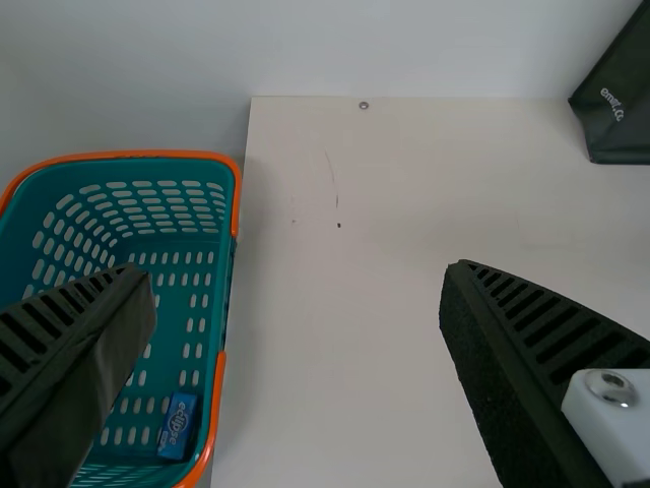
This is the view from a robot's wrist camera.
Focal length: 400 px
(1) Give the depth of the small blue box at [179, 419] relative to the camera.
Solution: 0.503m
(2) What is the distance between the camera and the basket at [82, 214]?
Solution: 0.545m
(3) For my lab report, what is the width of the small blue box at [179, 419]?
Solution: 0.038m
